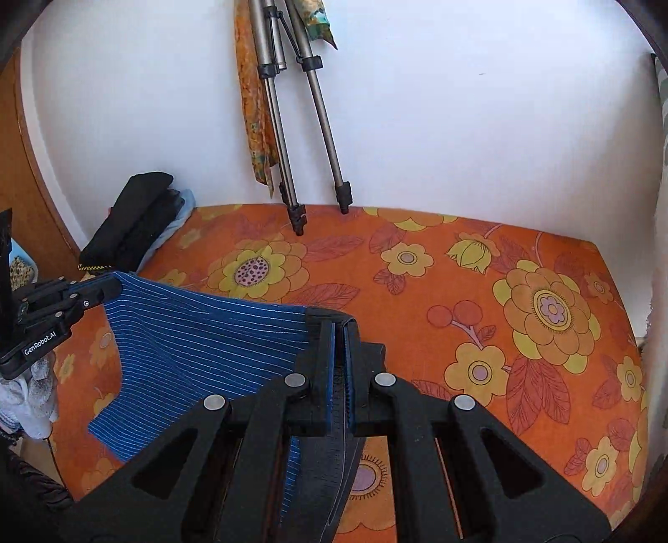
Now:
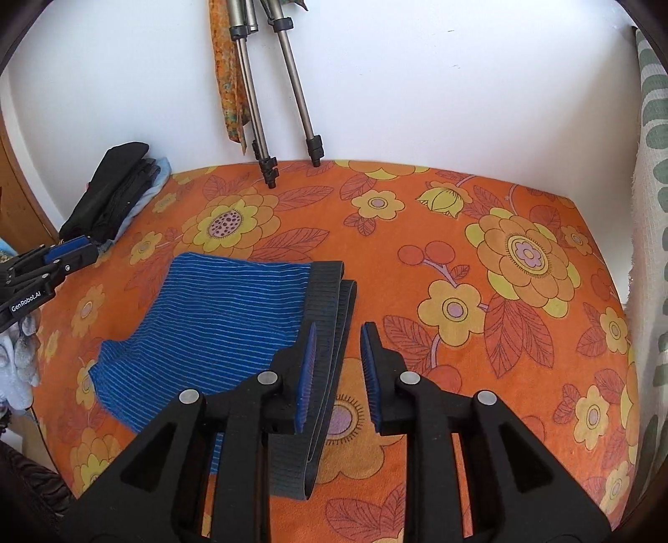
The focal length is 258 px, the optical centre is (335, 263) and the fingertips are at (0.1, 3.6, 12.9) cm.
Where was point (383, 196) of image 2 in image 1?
[412, 250]
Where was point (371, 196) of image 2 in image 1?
[400, 250]
